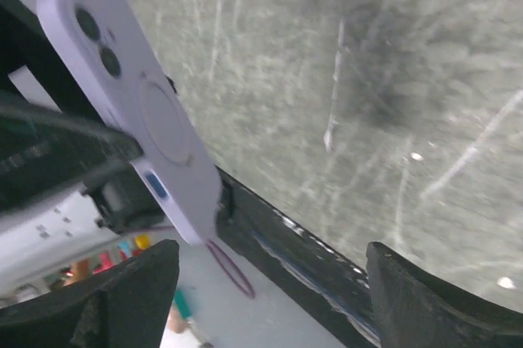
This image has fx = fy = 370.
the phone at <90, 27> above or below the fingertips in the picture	Above.
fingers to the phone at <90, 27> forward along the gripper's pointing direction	94 millimetres.
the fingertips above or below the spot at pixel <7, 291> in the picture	Above.
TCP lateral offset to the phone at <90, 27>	Left: 88 millimetres.
